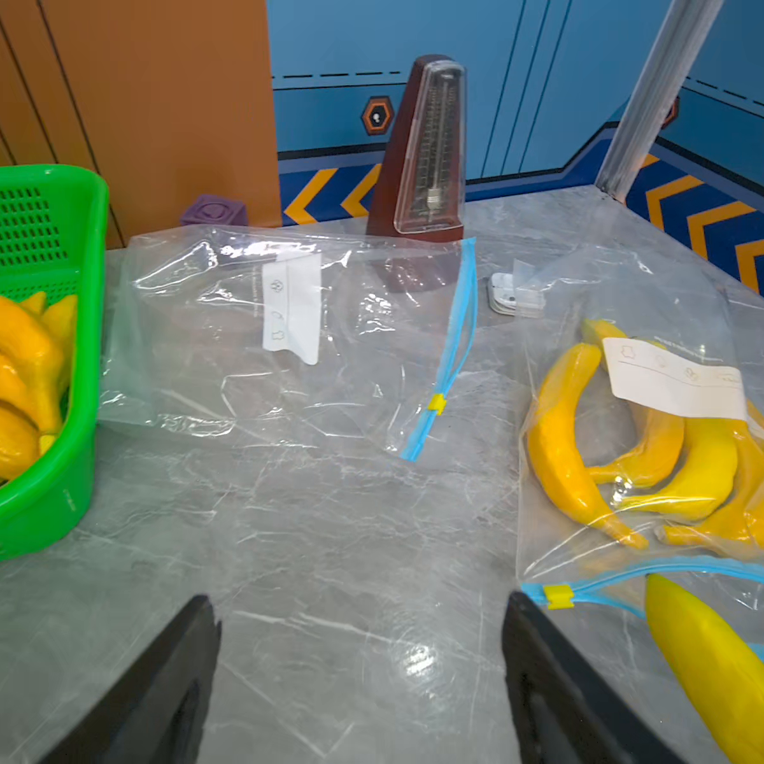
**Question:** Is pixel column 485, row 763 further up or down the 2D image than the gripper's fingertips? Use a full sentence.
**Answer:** Pixel column 485, row 763 is further down in the 2D image.

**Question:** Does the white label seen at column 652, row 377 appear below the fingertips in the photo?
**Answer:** No.

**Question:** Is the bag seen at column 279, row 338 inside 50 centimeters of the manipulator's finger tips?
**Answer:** Yes.

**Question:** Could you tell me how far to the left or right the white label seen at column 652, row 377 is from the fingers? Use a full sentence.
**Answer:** The left/right gap between the gripper fingers and the white label seen at column 652, row 377 measures 21.5 centimeters right.

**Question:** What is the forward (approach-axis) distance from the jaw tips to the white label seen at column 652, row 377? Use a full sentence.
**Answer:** Moving straight along its axis, the tool tip reaches the level of the white label seen at column 652, row 377 after 21.8 centimeters.

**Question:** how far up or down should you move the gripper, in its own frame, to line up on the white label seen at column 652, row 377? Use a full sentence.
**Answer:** In the end effector's frame, the vertical correction needed to align with the white label seen at column 652, row 377 is 5.7 centimeters down.

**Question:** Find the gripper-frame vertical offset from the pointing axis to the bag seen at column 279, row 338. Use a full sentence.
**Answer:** In the gripper frame, the vertical correction needed to align with the bag seen at column 279, row 338 is 5.4 centimeters down.

